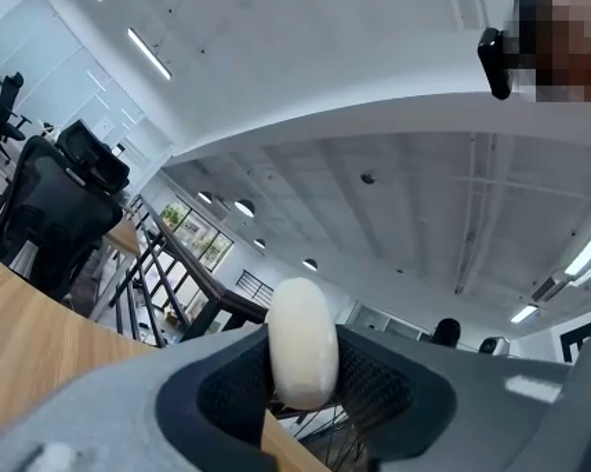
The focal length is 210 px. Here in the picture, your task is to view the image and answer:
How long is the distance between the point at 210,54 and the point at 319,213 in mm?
4576

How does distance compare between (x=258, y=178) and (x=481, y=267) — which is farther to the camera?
(x=258, y=178)

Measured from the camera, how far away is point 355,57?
6.074ft

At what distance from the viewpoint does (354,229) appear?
218.35 inches

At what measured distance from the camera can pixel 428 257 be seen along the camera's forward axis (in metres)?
4.53

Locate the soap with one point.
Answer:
[303,340]

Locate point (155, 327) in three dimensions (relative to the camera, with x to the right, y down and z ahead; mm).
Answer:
(-715, 478, 914)

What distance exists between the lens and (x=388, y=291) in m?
5.79

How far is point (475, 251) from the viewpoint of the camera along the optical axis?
9.919ft

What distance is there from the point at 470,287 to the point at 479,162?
378.4 centimetres

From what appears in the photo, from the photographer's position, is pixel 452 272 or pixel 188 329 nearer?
pixel 188 329

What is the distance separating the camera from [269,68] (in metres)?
2.62

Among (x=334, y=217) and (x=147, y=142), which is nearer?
(x=147, y=142)

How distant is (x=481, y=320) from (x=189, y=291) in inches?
377.98

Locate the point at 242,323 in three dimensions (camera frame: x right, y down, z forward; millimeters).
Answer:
(-233, 387, 871)

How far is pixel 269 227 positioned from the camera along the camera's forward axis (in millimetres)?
7308

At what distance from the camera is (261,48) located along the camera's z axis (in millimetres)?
2359

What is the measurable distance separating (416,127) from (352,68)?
1.80 metres
